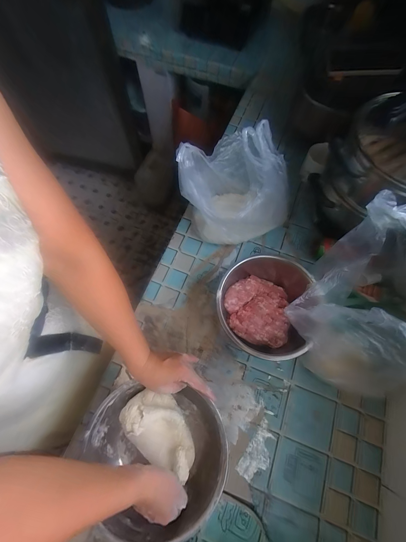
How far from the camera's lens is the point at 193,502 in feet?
1.264

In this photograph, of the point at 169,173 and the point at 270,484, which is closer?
the point at 270,484

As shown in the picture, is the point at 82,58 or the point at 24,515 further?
the point at 82,58

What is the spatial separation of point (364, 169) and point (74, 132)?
1731 millimetres

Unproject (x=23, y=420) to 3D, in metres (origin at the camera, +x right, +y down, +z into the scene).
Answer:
(-0.306, 0.256, 0.406)

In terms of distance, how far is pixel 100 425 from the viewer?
0.424 m

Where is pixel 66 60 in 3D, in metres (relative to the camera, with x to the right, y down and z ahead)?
(-0.700, -1.074, 1.213)

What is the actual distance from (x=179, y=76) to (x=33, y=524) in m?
1.412

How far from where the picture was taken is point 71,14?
103.5 cm

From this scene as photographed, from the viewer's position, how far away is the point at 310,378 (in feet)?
1.687

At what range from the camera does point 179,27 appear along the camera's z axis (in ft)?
3.722

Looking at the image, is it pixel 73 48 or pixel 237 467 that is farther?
pixel 73 48

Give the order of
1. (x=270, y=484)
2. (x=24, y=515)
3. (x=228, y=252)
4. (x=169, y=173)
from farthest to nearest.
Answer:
(x=169, y=173) > (x=228, y=252) > (x=270, y=484) > (x=24, y=515)

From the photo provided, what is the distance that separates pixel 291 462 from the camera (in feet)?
1.507

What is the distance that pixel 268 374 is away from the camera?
0.516 m

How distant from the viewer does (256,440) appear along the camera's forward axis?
1.543 ft

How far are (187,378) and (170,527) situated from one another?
213mm

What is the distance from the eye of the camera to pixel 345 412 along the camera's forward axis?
49.5cm

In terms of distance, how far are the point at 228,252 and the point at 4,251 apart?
489 mm

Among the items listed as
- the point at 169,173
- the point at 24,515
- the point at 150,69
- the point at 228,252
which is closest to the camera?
the point at 24,515

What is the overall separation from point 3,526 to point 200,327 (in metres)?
0.387

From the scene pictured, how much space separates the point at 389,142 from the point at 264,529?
0.814 m

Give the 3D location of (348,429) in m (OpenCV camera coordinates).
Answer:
(0.296, 0.323, 0.483)
